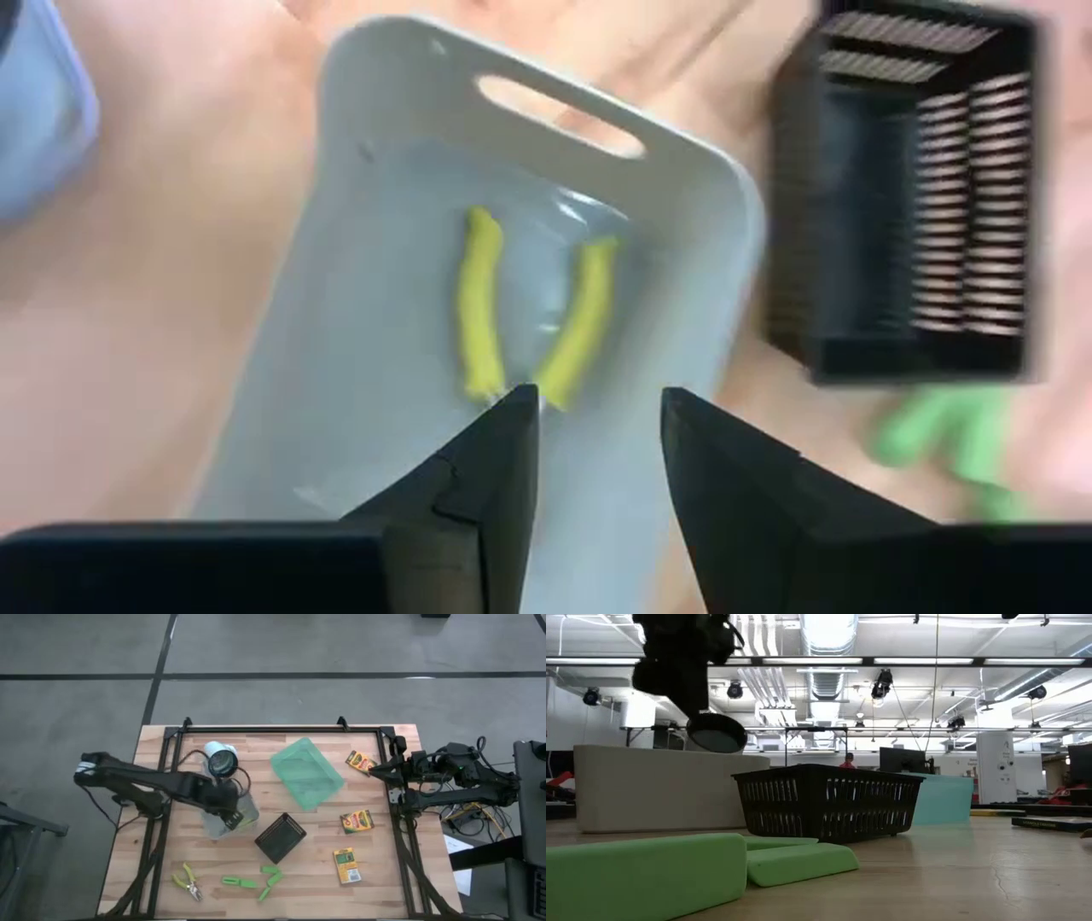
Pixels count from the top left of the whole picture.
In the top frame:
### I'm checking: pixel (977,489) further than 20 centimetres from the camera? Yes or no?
Yes

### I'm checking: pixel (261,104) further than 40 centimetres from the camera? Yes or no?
No

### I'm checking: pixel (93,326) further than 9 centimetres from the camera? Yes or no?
Yes

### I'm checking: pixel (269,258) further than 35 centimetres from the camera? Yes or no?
No

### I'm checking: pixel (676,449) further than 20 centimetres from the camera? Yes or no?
No

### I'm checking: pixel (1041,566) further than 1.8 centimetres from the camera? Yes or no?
Yes

